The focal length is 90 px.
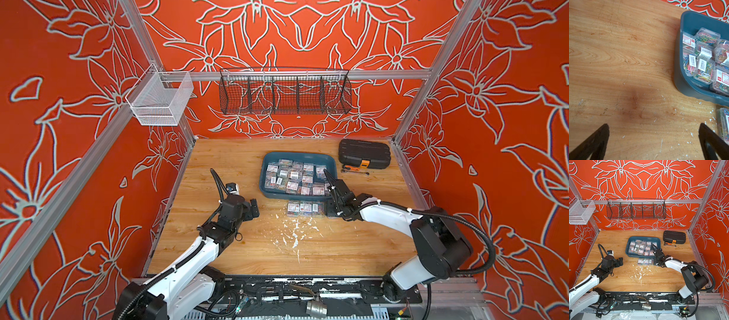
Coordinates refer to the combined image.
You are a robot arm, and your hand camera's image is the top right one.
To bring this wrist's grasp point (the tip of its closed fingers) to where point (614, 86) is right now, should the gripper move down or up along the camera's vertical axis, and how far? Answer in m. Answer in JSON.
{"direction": "up", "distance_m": 0.035}

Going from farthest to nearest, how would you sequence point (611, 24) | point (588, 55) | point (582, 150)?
point (611, 24) → point (588, 55) → point (582, 150)

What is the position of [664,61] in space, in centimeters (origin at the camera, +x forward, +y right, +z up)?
(25.5, 4.4, 5.0)

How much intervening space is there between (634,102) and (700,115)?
15.8 cm

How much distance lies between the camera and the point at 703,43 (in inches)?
10.80

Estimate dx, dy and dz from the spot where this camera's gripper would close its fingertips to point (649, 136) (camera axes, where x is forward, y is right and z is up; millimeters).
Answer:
(83, -3, -55)

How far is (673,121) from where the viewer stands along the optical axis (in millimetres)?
197

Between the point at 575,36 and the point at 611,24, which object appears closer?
the point at 575,36

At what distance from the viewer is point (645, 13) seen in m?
0.324

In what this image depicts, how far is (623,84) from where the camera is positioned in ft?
0.691

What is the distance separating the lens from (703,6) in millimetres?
401

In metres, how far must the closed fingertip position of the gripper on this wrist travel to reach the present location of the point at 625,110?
0.109

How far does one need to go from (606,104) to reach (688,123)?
180mm

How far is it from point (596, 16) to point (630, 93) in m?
0.250

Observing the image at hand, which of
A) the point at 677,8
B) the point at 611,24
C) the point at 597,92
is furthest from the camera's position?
the point at 677,8

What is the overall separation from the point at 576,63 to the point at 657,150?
244mm

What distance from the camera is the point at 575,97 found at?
186 mm

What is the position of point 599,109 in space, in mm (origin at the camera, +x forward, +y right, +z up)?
(184, -97, -54)

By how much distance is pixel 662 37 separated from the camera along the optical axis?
29.2 centimetres

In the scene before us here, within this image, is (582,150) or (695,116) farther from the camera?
(695,116)

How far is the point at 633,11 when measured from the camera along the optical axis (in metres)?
0.317

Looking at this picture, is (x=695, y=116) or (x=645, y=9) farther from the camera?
(x=645, y=9)

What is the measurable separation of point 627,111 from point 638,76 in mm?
79

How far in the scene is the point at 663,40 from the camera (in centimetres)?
28.8

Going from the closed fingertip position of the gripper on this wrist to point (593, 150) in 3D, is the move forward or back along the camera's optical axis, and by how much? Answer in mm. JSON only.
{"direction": "back", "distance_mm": 19}

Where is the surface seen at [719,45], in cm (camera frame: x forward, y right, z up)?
(24.7, 20.5, 9.4)

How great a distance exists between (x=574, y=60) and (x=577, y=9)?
0.556ft
